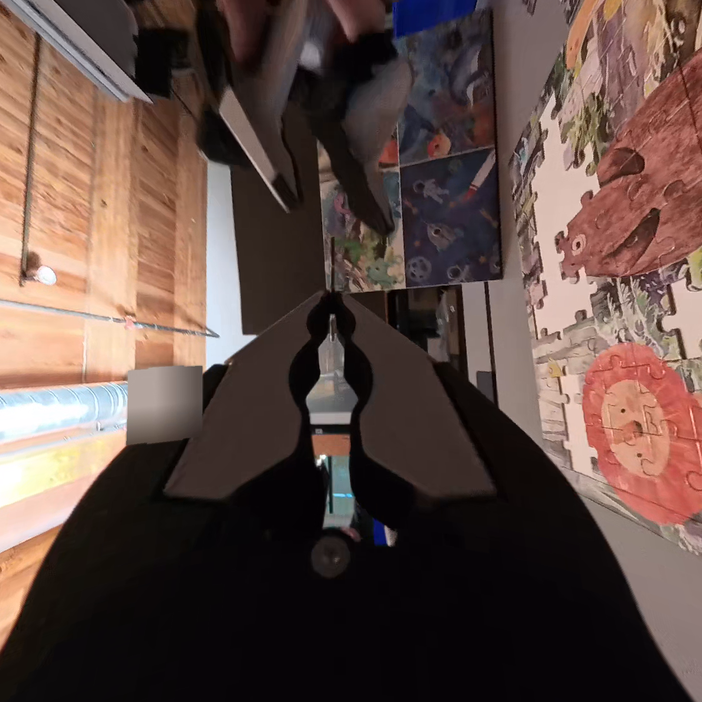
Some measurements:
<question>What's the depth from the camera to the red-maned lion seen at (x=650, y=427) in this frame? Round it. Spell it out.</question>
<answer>Eighteen centimetres.</answer>
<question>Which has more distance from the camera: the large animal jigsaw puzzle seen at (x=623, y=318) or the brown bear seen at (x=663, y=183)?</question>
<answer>The large animal jigsaw puzzle.</answer>
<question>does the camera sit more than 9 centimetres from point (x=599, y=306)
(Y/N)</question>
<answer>Y.</answer>
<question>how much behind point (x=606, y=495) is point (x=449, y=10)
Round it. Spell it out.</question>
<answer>Twenty centimetres.</answer>
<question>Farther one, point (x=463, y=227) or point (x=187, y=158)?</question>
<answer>Point (x=187, y=158).</answer>
